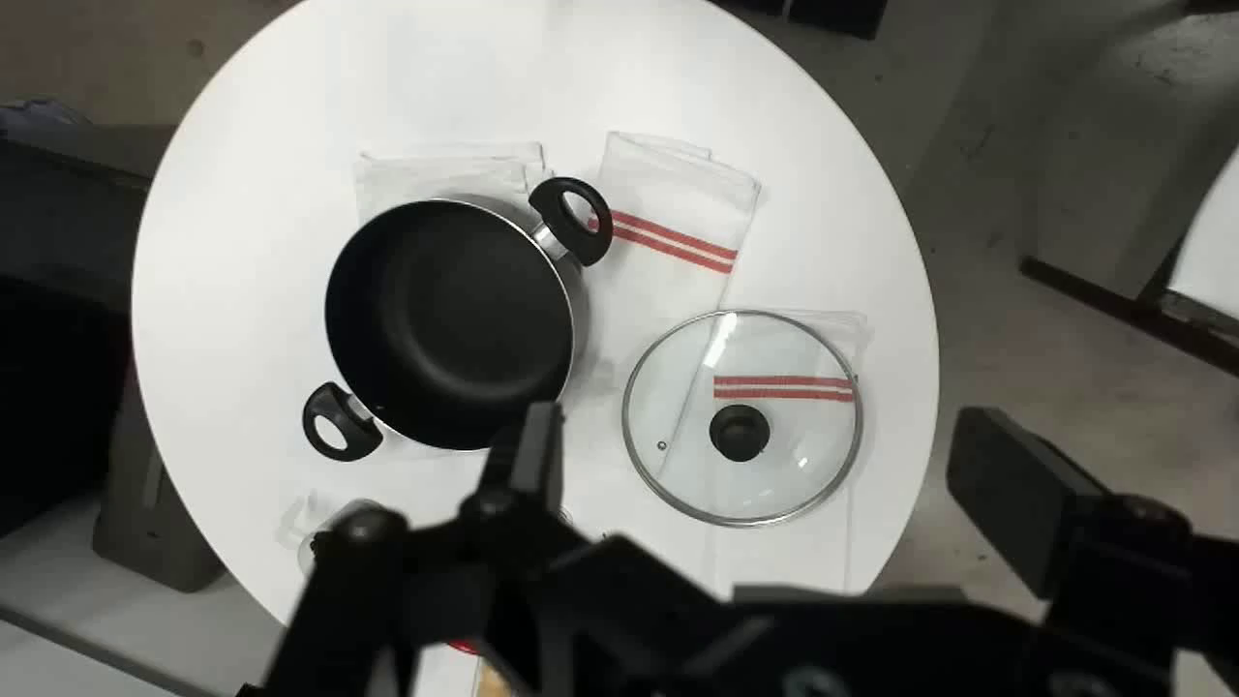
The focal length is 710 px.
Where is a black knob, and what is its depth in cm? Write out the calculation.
Position in the image: (738, 424)
Endpoints: (719, 451), (760, 411)
Apparent size = sqrt((760 - 719)^2 + (451 - 411)^2) = 57 px
Real size ≈ 5.7 cm
Distance from the camera = focal length * real size / apparent size = 710 * 5.7 / 57 = 71.0 cm
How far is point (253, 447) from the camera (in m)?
0.861
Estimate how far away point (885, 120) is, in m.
1.366
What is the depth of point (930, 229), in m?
1.416
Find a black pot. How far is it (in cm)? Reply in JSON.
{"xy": [458, 308], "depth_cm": 76.3}
